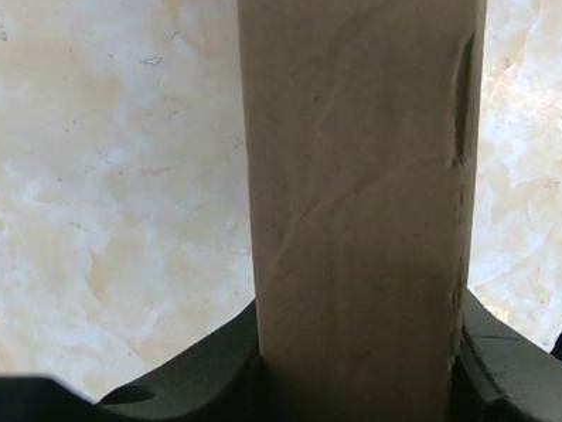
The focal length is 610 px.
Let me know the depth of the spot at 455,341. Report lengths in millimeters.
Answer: The depth is 84 mm.
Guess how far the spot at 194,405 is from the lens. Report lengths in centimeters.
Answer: It's about 7.0 cm away.
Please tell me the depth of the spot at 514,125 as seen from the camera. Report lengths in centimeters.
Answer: 20.4 cm, roughly.
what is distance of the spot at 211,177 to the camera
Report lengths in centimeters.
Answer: About 22.5 cm from the camera.
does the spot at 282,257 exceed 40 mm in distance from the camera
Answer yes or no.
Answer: yes
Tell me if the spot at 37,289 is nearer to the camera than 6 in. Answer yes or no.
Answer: no
